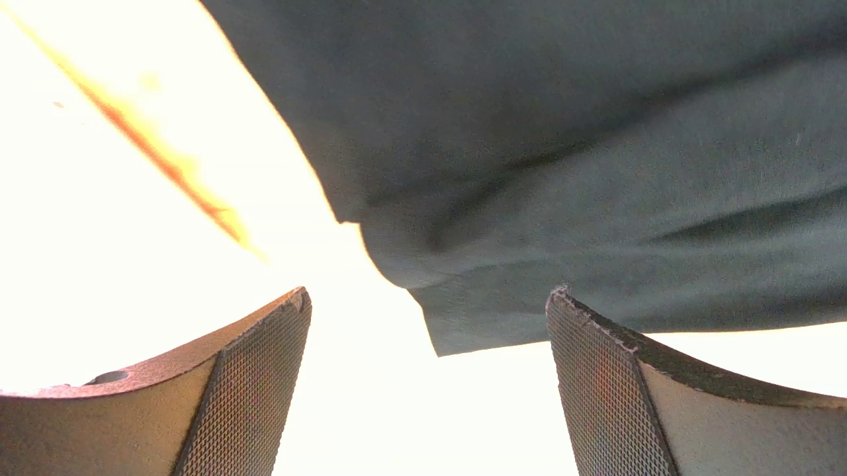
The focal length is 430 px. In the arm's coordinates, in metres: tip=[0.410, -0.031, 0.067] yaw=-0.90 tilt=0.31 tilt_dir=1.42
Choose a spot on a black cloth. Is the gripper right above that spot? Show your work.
Black cloth: at (589, 144)
Where the gripper would land: (453, 217)
Gap right in the picture ≈ 0.050 m
Gap up in the picture ≈ 0.040 m
Picture right, in the arm's axes = (cos(yaw), sin(yaw)) = (cos(-0.90), sin(-0.90)) = (0.622, -0.783)
Picture up, in the arm's axes = (-sin(yaw), cos(yaw)) = (0.783, 0.622)
Move = gap right × picture right + gap up × picture up = 0.050 × (0.622, -0.783) + 0.040 × (0.783, 0.622) = (0.062, -0.014) m
Goal = tip + move = (0.410, -0.031) + (0.062, -0.014) = (0.472, -0.045) m
Distance to move = √(0.062² + (-0.014)²) = 0.064 m
Lined up (within 0.02 m)? 0.064 ≥ 0.02, so no
